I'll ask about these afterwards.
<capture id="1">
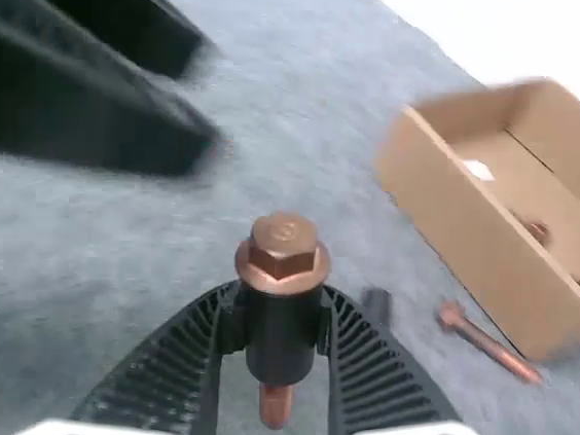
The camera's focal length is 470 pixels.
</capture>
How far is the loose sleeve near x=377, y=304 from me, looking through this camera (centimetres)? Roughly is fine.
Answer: Depth: 30 centimeters.
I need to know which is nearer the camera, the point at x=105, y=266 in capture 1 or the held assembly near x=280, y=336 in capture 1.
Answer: The held assembly near x=280, y=336 in capture 1.
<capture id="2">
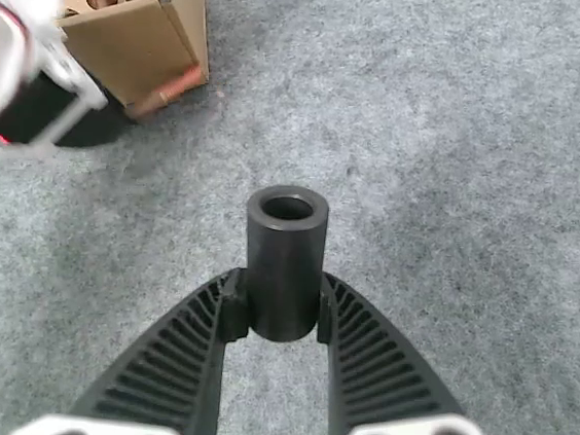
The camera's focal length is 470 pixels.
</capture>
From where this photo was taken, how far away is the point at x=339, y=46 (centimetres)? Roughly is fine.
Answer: The depth is 28 centimeters.
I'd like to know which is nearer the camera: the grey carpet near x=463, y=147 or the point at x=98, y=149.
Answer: It's the grey carpet near x=463, y=147.
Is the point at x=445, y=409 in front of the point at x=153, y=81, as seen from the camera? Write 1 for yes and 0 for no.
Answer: 1
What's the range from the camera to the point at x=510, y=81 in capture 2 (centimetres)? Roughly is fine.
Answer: Looks like 25 centimeters.
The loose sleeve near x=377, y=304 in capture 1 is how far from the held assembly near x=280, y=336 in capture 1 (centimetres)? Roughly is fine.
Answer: Looks like 19 centimeters.
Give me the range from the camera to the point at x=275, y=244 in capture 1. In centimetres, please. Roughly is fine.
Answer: I'd estimate 10 centimeters.
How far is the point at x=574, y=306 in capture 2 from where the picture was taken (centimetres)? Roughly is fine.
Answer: 20 centimeters from the camera.
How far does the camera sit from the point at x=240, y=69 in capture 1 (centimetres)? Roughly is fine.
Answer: Its depth is about 40 centimeters.
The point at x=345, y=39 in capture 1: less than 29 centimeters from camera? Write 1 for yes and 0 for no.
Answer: 0
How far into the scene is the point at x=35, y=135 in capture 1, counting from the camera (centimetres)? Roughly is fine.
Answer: I'd estimate 7 centimeters.
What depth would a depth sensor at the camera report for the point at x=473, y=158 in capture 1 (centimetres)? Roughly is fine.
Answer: Its depth is about 41 centimeters.
